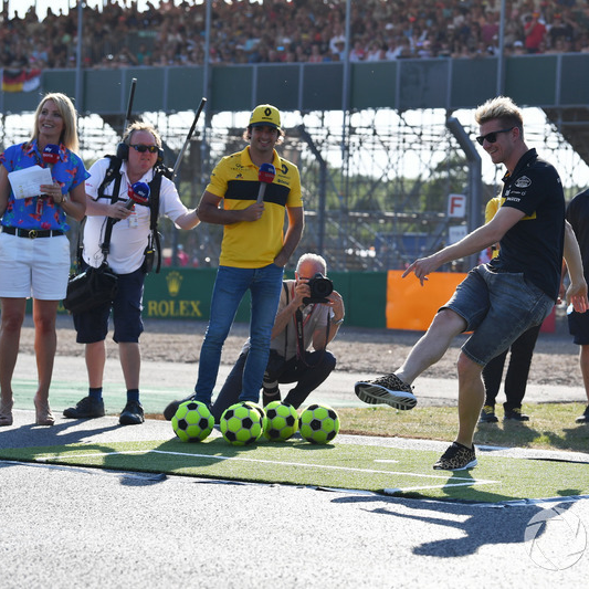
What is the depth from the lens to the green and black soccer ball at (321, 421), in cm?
1403.9
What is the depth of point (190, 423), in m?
13.836
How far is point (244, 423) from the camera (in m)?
13.633
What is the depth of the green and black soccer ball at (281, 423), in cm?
1425.0
